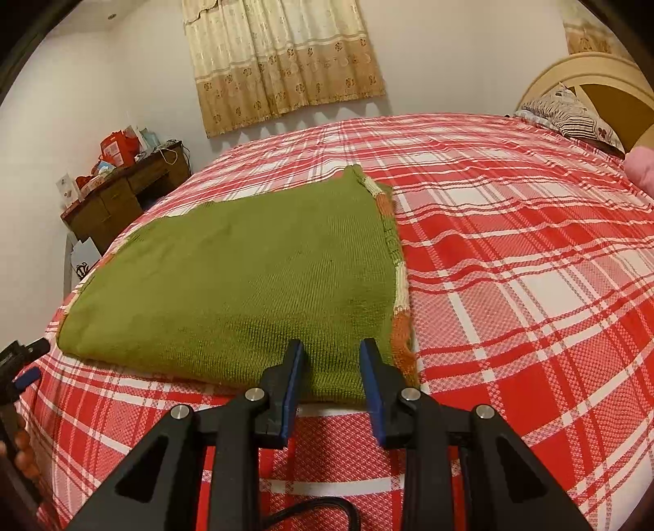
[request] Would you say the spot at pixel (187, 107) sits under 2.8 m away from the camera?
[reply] Yes
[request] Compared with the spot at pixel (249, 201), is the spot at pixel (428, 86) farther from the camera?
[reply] Yes
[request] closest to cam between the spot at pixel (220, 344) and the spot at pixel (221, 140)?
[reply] spot at pixel (220, 344)
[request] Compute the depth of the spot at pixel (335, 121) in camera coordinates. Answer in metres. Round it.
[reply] 1.7
